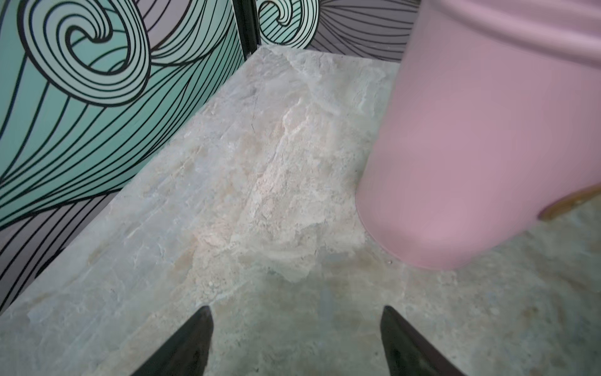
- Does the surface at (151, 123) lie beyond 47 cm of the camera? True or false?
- false
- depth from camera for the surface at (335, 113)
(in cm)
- around 26.5 cm
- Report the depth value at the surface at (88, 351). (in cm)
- around 13.6 cm
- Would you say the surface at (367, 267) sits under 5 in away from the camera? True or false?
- false
